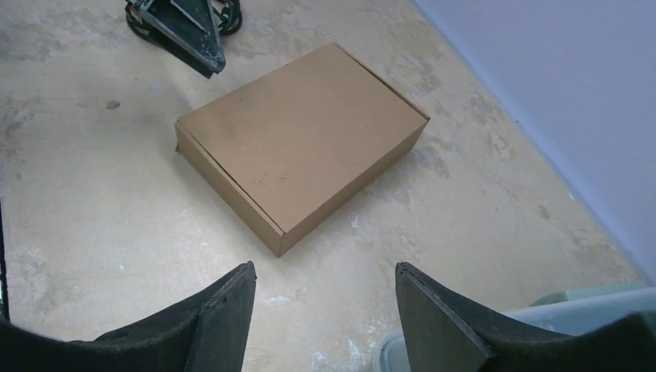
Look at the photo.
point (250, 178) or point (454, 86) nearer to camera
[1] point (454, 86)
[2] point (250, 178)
2

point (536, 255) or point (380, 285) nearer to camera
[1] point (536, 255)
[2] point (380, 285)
2

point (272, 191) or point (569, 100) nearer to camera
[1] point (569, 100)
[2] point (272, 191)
2

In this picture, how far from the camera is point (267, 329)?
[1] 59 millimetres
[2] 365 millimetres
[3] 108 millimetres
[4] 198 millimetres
2

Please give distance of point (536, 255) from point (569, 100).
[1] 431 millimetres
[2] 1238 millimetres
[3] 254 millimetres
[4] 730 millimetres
3

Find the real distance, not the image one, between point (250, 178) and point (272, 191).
27 millimetres

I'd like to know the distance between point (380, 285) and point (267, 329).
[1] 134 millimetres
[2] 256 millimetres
1

